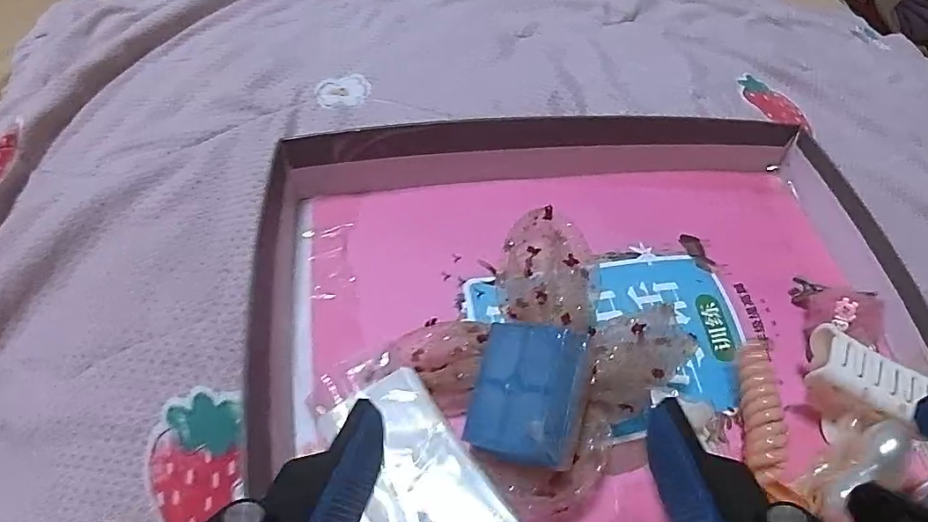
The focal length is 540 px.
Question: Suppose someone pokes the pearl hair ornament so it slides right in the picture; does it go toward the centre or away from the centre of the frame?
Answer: Away from the centre

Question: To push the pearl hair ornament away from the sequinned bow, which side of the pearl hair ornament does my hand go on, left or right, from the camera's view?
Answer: Left

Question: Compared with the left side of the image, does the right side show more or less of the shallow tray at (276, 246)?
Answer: Less

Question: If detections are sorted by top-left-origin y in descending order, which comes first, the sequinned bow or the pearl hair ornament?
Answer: The pearl hair ornament

